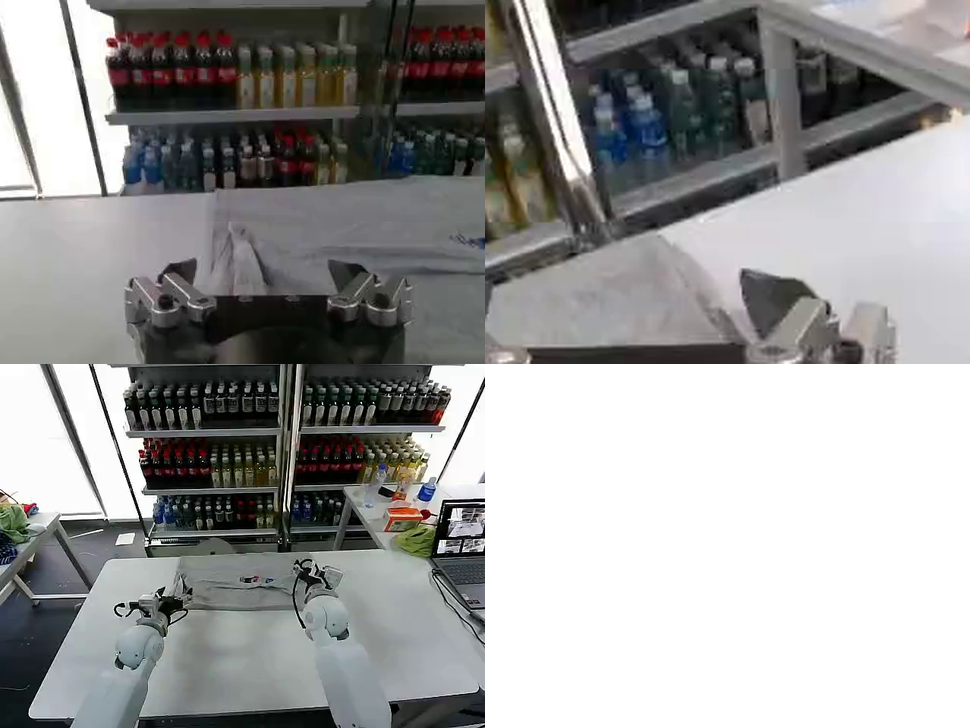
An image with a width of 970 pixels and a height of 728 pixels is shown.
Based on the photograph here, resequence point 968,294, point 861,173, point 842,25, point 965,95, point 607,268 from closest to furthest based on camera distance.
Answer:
point 968,294 < point 607,268 < point 861,173 < point 965,95 < point 842,25

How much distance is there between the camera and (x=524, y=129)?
121.3 cm

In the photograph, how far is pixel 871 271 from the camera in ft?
1.298

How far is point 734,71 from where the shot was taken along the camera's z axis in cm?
127.5

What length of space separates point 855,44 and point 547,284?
1.767ft

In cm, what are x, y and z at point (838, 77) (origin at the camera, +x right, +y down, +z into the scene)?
(21.8, -21.4, 135.4)

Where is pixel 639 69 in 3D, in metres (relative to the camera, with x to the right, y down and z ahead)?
(-0.191, -0.240, 1.346)

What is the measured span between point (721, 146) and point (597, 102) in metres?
0.270

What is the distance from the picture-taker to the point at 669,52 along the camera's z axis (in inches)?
53.35

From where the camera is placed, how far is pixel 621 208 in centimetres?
122.1

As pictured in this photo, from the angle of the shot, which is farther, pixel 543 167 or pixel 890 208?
pixel 543 167

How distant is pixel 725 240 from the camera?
0.437 metres

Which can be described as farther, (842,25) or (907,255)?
(842,25)

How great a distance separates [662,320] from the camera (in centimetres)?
37.6

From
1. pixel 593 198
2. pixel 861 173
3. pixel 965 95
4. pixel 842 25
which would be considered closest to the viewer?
pixel 861 173

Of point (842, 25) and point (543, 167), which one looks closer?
point (842, 25)

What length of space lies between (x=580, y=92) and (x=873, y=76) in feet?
2.046

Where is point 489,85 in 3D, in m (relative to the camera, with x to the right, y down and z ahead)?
(-0.417, -0.170, 1.056)

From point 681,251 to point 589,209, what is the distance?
77.6 centimetres

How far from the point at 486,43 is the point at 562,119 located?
19.2cm

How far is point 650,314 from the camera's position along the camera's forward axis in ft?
1.254

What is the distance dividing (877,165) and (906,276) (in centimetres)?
12.4

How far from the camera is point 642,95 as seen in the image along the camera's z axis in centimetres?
123.9
